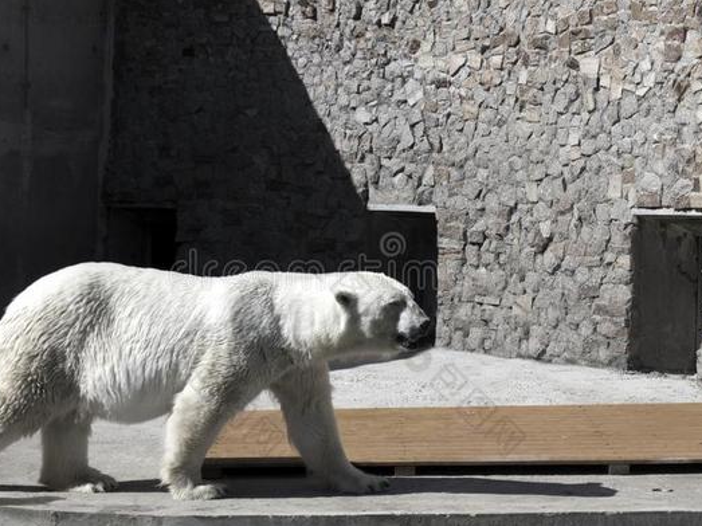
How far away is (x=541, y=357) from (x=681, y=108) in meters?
2.91

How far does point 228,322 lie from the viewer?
43.0 ft

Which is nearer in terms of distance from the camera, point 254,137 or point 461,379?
point 461,379

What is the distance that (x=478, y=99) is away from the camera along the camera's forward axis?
79.9 ft

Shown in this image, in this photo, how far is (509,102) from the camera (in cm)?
2394

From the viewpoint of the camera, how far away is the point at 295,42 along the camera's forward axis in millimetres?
26578

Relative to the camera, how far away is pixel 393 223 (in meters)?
26.8

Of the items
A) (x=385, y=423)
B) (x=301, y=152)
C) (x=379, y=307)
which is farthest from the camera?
(x=301, y=152)

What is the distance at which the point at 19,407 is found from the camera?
13118mm

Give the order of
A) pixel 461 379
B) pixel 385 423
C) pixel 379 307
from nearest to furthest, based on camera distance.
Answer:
pixel 379 307, pixel 385 423, pixel 461 379

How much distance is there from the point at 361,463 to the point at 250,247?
12.8 m

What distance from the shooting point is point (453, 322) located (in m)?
25.0

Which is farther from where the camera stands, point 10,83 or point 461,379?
point 10,83

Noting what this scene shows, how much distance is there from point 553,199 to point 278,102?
407cm

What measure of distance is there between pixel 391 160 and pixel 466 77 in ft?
4.34

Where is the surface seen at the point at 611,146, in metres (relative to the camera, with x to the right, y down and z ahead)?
(1.81, -0.81, 22.60)

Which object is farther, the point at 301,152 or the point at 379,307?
the point at 301,152

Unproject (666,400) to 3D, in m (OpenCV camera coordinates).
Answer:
(1.99, 0.87, 20.52)

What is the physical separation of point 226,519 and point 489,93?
11.9 meters

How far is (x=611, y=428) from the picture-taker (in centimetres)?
1585

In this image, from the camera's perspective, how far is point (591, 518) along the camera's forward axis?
1283cm

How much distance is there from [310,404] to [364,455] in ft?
4.00

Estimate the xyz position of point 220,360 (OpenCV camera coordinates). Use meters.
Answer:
(-0.52, 0.39, 12.99)
